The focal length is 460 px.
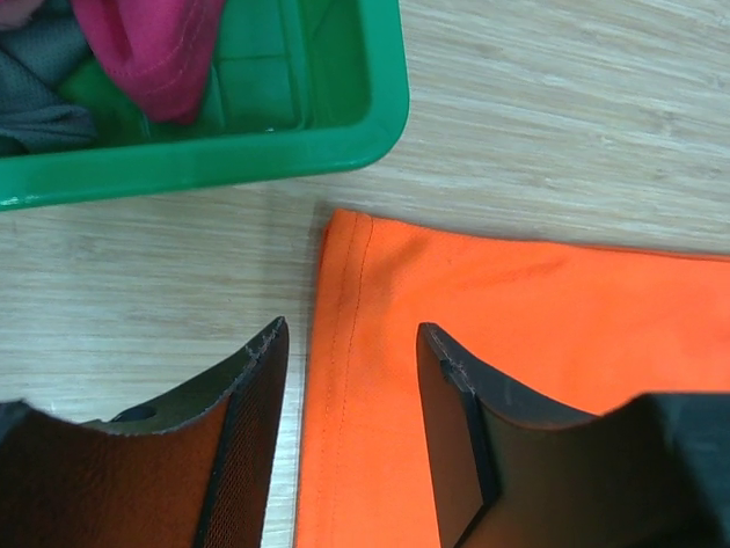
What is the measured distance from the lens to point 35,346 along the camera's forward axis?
162mm

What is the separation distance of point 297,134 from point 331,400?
0.118 meters

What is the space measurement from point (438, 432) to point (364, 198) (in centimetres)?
10.5

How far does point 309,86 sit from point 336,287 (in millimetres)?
79

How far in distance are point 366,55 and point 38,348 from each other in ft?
0.496

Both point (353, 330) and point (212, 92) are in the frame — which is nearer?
point (212, 92)

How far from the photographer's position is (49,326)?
0.532 feet

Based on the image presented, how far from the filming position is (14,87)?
136 mm

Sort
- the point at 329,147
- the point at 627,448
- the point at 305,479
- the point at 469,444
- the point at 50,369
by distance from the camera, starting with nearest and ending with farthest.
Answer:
the point at 627,448
the point at 469,444
the point at 329,147
the point at 50,369
the point at 305,479

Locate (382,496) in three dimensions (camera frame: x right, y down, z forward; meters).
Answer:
(0.008, 0.101, 0.206)

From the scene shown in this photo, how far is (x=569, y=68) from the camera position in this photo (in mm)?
206

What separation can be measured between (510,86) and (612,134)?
0.195ft

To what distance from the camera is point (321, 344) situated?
0.190 m

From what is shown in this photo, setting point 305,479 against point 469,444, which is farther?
point 305,479

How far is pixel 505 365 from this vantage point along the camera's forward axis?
215mm

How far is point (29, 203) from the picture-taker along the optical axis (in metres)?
0.103

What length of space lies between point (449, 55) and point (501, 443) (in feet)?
0.562

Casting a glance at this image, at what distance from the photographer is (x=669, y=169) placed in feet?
0.748

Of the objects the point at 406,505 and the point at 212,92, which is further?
the point at 406,505

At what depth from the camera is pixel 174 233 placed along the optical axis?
17.0 centimetres

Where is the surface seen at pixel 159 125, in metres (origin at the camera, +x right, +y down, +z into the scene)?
(-0.072, -0.052, 0.159)

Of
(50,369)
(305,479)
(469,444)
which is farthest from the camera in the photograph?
(305,479)

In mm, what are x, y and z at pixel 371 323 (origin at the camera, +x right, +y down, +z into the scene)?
(3, 21, 195)
